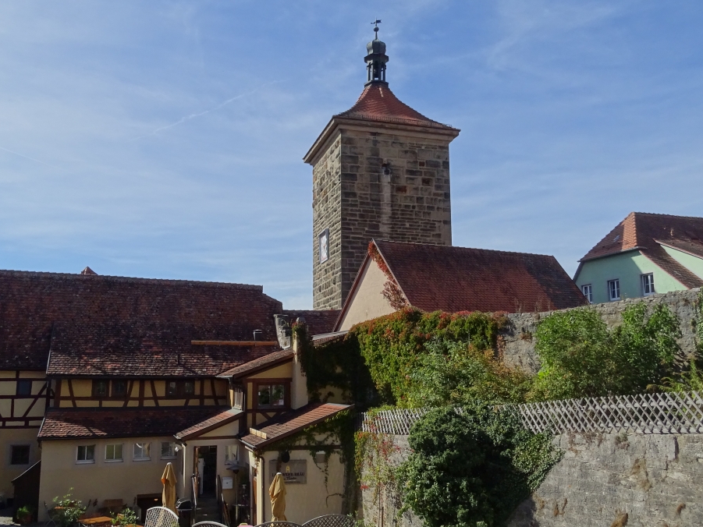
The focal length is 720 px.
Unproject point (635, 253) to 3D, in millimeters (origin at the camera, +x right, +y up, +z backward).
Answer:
(9945, 342, -25536)

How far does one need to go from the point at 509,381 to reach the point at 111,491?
41.9 feet

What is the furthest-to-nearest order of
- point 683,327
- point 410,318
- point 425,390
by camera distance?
point 410,318 > point 425,390 > point 683,327

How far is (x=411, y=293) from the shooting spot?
18.0m

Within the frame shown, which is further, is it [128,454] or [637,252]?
[637,252]

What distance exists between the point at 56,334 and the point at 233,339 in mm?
5759

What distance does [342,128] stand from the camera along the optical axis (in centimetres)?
2569

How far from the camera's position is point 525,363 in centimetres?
1316

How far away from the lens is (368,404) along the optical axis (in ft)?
60.7

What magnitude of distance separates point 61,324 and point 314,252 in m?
10.0

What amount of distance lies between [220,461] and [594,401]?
40.3ft

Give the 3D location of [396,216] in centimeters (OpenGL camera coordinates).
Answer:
(165, 173, -2636)

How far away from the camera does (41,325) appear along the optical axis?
23.2 m

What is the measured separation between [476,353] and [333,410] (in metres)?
5.02

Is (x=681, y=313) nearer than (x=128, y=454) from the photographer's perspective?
Yes

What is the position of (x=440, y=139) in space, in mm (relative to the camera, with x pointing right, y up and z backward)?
(3341, 4684, -27184)

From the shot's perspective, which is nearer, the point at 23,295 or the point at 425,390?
the point at 425,390

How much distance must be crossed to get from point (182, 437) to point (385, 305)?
21.8 ft

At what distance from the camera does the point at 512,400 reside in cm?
1219

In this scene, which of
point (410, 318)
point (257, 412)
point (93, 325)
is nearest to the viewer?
point (410, 318)

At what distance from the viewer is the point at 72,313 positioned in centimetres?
2387

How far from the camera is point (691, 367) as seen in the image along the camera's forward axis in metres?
9.86

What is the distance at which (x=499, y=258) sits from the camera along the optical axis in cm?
2084
